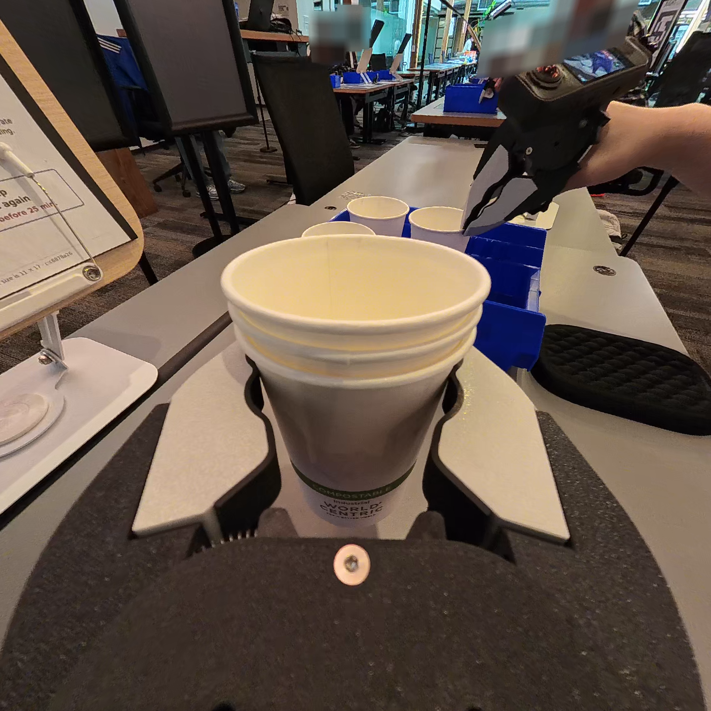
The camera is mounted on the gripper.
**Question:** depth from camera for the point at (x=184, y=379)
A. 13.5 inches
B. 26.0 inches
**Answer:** A

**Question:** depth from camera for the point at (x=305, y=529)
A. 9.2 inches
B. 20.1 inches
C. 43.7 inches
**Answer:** A

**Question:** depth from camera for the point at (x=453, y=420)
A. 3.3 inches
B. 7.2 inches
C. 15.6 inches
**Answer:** A

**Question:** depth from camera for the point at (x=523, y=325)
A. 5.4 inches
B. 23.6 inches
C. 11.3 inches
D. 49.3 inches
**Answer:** C

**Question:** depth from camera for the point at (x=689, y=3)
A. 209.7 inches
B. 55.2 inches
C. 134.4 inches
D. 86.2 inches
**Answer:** C

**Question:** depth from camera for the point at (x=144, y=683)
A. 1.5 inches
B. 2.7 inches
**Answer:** A

